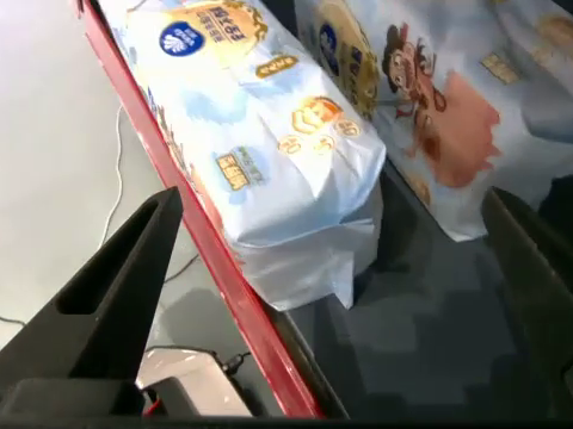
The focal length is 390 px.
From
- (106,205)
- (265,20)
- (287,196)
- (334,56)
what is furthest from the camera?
(106,205)

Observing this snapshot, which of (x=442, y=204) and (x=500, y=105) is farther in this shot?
(x=442, y=204)

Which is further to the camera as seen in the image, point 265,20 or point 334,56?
point 334,56

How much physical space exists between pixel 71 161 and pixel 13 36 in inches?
31.16

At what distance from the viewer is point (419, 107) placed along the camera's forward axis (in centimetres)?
19.8

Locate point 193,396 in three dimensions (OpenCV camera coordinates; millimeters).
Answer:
(-211, 417, 895)

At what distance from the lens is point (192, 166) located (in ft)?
0.536

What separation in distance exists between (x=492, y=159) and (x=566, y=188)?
13.4cm

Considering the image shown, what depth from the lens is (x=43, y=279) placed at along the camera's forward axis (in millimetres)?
1220

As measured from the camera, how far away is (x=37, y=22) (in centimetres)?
171.4

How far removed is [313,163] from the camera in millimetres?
150

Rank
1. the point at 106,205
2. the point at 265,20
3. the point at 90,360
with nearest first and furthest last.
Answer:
the point at 90,360, the point at 265,20, the point at 106,205

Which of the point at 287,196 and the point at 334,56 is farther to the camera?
the point at 334,56

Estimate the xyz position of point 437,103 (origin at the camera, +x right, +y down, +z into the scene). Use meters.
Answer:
(0.073, -0.054, 0.184)

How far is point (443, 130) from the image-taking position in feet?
0.611

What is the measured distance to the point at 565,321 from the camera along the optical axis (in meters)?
0.081

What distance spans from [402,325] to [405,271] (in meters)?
0.033

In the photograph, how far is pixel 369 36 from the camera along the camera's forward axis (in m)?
0.207

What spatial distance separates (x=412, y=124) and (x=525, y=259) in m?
0.126

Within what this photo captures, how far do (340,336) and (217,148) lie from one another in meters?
0.132

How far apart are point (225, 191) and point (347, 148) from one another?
0.051 m

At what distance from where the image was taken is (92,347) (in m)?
0.073

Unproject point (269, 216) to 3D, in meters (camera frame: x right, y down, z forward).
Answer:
(-0.006, 0.001, 0.147)
